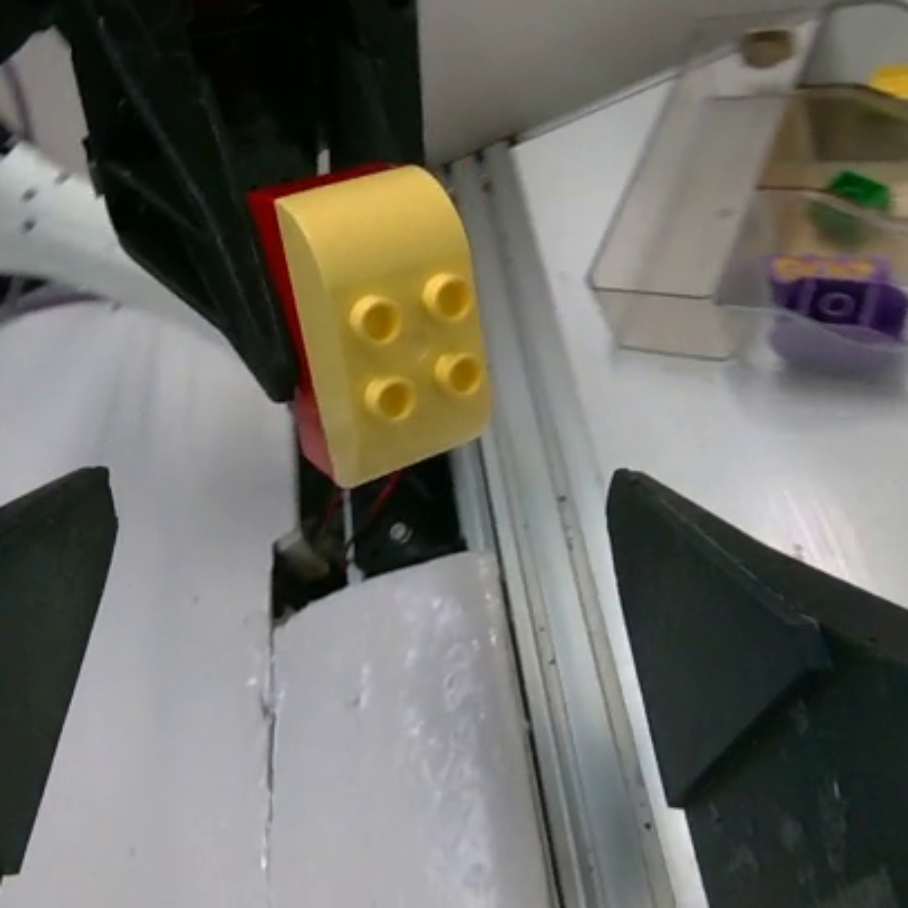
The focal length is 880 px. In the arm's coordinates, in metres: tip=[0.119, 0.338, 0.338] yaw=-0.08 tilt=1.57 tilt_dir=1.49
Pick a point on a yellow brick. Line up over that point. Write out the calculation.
Yellow brick: at (380, 257)
Where the gripper would land: (704, 862)
Error right in the picture ~ 0.008 m, after correcting for the viewing angle (in raw pixels, the point is left of the landing spot)
Error up in the picture ~ 0.043 m
Picture right, in the arm's axes = (cos(yaw), sin(yaw)) = (cos(-0.08), sin(-0.08)) = (0.997, -0.080)
Picture up, in the arm's axes = (-sin(yaw), cos(yaw)) = (0.080, 0.997)
Move = error right * picture right + error up * picture up = 0.008 * (0.997, -0.080) + 0.043 * (0.080, 0.997) = (0.011, 0.042) m
Goal = tip + move = (0.119, 0.338) + (0.011, 0.042) = (0.130, 0.380) m
Length of the move = sqrt(0.011**2 + 0.042**2) = 0.043 m
Lined up already (within 0.02 m)? 0.043 >= 0.02, so no
